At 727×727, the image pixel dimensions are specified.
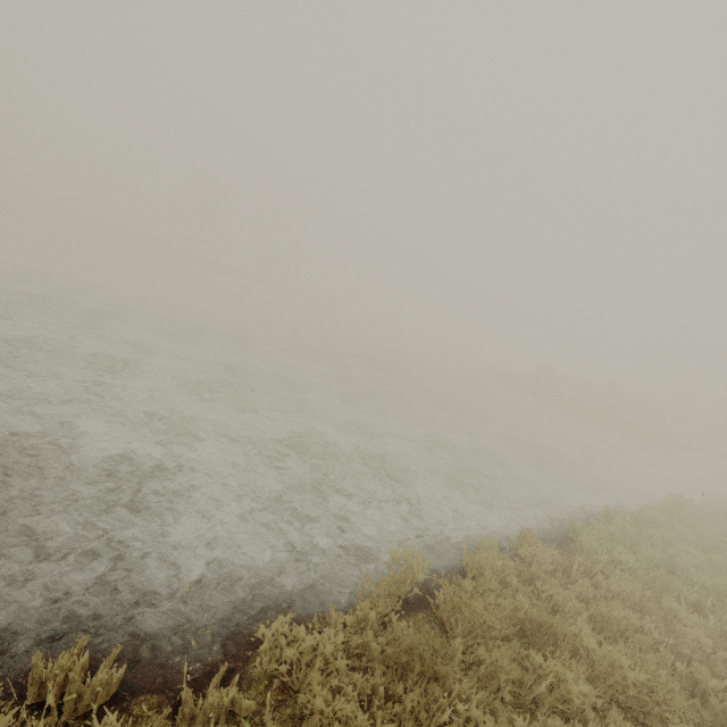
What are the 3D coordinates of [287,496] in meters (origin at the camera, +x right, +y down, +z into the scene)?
(-1.35, 2.39, 6.50)

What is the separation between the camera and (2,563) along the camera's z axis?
12.4ft

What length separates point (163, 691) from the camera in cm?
310

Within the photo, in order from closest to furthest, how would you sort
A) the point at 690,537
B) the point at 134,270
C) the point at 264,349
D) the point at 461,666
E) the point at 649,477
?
1. the point at 461,666
2. the point at 690,537
3. the point at 264,349
4. the point at 649,477
5. the point at 134,270

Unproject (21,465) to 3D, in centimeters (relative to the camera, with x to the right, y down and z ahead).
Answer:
(-481, 143, 511)

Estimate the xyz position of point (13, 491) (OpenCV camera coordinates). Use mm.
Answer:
(-4481, 1634, 4648)

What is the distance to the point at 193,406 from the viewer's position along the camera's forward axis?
8.65 metres

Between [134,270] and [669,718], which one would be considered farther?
[134,270]

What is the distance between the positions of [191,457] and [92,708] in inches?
161

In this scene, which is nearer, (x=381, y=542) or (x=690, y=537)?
(x=381, y=542)

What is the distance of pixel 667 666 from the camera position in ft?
17.3

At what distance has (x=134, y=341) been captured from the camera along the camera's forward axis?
11531 millimetres

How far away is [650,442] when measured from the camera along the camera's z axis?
2752 cm

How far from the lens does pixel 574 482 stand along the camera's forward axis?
12.7 meters

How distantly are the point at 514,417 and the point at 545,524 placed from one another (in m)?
12.0

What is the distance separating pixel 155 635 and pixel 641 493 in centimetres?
1660

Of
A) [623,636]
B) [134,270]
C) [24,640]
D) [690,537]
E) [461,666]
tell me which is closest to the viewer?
[24,640]

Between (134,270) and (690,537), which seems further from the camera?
(134,270)

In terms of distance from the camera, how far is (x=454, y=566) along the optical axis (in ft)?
19.7

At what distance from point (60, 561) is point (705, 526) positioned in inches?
618
